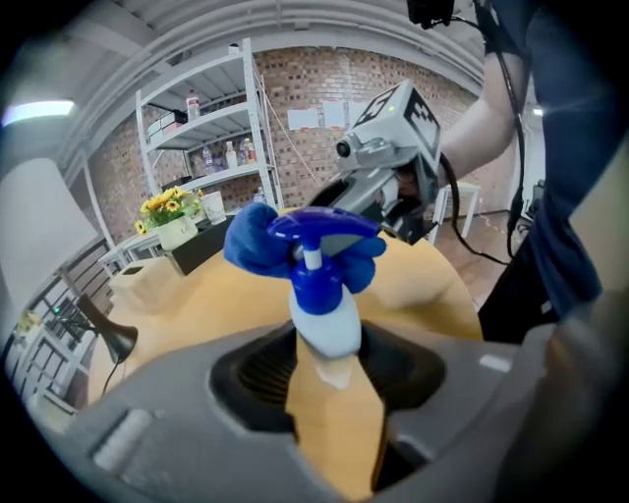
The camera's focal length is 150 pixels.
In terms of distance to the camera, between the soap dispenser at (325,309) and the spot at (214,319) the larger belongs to the spot at (214,319).
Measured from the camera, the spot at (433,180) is 4.1 inches away.
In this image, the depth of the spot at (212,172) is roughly 34.1 inches.
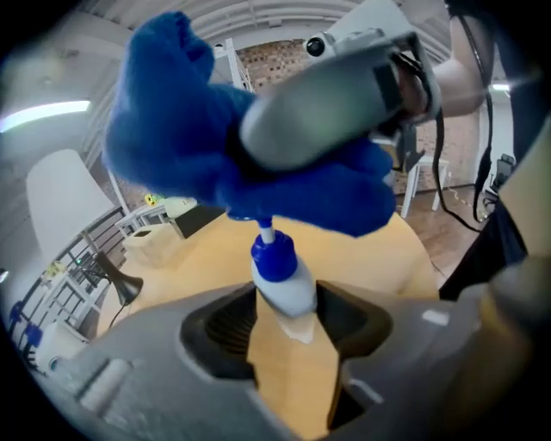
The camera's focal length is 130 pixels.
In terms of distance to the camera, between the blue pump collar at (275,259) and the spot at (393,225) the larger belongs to the spot at (393,225).
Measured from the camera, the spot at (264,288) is 2.6 inches away.
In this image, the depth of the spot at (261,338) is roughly 5.1 inches.
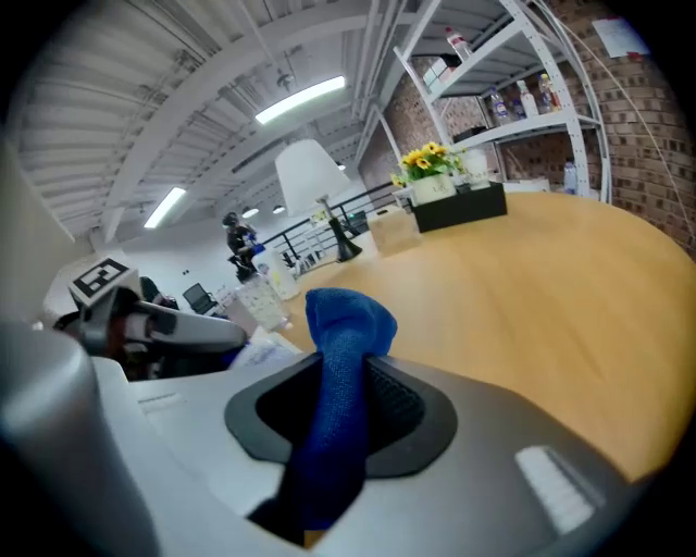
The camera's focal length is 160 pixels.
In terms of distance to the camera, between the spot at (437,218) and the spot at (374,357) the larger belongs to the spot at (437,218).
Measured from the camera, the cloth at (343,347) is 3.6 inches away.
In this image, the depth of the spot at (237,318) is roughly 104.6 inches.
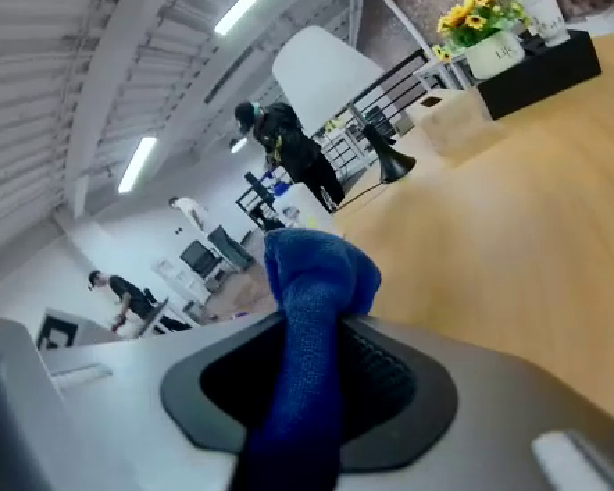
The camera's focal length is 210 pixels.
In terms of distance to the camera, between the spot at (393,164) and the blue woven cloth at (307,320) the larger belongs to the spot at (393,164).
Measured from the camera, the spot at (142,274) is 126.4 inches away.
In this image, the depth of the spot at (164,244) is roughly 144.2 inches.
